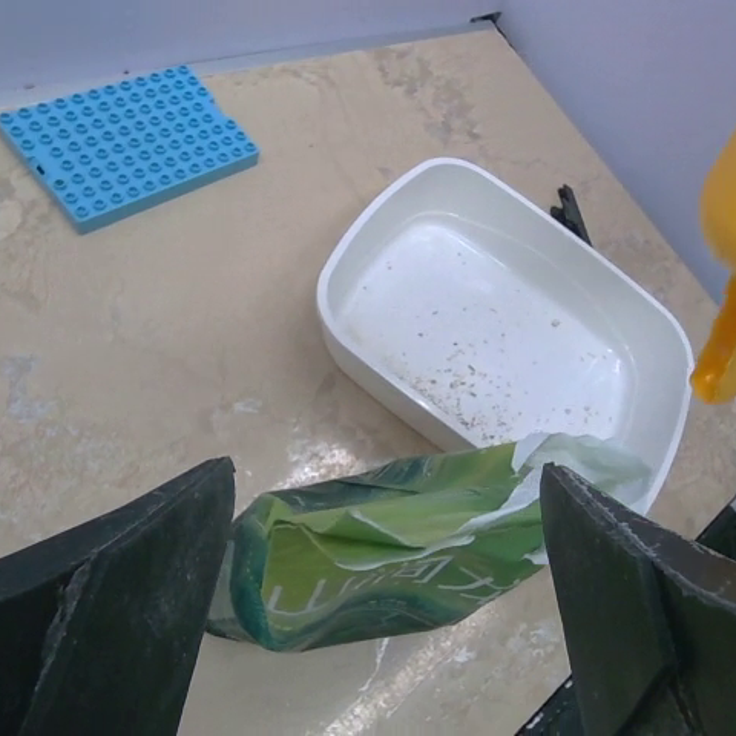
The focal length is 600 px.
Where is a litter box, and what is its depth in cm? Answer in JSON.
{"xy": [489, 328], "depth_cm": 63.7}
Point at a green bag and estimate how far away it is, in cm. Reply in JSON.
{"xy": [400, 548], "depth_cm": 18.2}
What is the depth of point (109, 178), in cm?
53.1
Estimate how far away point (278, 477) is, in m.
0.50
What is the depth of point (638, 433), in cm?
61.8
